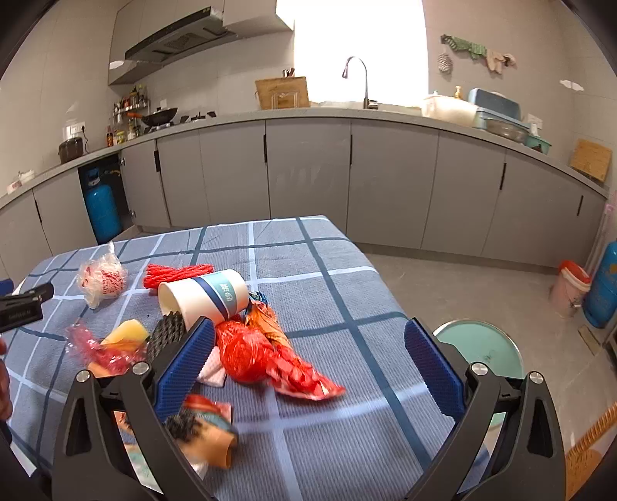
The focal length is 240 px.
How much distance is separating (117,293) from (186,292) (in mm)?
226

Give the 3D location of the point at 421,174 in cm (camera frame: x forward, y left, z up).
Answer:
(103.0, -55.0, 38.8)

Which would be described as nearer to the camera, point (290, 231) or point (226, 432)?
point (226, 432)

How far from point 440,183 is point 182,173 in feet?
4.914

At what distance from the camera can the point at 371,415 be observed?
0.169m

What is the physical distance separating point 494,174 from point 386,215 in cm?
65.8

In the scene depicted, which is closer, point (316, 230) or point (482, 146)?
point (316, 230)

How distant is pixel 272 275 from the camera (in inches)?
14.05

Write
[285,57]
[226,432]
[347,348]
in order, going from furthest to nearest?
[285,57] > [347,348] > [226,432]

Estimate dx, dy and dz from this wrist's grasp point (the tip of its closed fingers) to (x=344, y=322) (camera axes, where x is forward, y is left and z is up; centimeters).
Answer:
(14.5, -4.1, -4.6)

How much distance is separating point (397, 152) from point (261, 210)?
2.637 feet

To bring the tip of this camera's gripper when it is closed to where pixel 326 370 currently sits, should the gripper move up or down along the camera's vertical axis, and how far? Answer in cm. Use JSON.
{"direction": "down", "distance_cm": 8.1}

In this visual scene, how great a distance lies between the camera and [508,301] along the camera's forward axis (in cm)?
92.6

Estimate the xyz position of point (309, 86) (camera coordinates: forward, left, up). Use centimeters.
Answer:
(137.5, -0.1, 117.6)

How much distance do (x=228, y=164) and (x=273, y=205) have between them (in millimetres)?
356

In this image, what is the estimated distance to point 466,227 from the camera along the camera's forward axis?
109.9 centimetres

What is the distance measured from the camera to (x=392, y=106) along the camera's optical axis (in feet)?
4.368

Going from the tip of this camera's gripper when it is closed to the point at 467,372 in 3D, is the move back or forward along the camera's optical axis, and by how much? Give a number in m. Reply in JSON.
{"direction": "back", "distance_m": 0.067}

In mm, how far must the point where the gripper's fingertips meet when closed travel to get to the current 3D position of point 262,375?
94

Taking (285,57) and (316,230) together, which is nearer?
(316,230)

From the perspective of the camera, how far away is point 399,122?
929 millimetres

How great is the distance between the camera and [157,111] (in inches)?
52.81

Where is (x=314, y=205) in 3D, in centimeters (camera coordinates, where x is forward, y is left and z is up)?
(124.9, -2.5, 25.4)

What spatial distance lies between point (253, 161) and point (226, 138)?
214mm

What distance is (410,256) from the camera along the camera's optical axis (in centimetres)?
128.0

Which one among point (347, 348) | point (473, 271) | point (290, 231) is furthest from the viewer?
point (473, 271)

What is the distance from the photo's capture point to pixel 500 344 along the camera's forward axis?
327 mm
